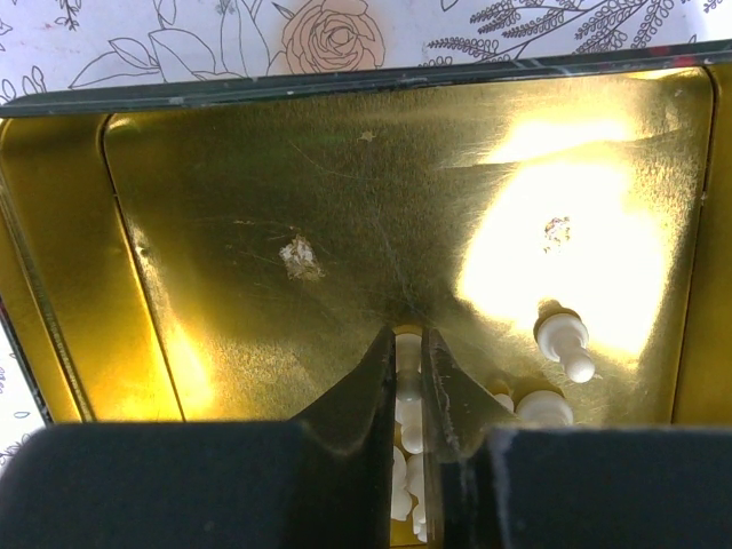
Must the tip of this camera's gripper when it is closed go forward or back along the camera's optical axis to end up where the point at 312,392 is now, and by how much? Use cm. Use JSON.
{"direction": "forward", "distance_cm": 1.9}

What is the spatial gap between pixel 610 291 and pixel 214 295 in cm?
12.2

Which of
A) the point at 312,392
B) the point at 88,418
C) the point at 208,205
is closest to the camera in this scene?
the point at 88,418

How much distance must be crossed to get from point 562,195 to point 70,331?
0.430ft

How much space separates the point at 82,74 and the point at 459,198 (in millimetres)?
108

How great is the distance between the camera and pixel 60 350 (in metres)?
0.118

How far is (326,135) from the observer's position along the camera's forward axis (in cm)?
13.7

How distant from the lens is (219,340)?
16.3cm

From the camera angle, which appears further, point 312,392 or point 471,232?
point 312,392

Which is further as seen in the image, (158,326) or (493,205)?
(158,326)

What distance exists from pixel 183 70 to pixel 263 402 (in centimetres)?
10.4

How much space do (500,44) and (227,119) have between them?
0.250ft

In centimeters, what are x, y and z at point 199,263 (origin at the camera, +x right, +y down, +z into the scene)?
(-4.9, -0.3, 15.4)

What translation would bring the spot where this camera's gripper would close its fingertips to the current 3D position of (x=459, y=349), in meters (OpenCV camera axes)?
(0.016, 0.004, 0.009)

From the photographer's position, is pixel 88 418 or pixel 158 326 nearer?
pixel 88 418

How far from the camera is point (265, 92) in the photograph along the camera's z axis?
3.48 inches

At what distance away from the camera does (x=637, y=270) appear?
143 mm

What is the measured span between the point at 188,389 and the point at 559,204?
13.3 cm

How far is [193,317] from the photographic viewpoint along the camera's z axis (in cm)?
16.1

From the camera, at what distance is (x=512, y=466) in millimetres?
31

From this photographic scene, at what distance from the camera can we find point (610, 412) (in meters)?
0.162

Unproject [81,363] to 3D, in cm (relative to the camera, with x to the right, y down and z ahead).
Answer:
(-6.8, 2.1, 12.5)

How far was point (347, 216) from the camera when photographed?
0.476 feet

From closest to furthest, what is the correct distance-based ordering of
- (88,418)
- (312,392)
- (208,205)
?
(88,418) → (208,205) → (312,392)

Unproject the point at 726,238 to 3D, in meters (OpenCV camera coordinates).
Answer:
(0.098, -0.010, 0.124)

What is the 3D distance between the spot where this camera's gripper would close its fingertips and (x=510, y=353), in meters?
0.035

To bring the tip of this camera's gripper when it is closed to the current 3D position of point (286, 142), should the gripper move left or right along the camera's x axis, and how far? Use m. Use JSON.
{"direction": "left", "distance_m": 0.035}
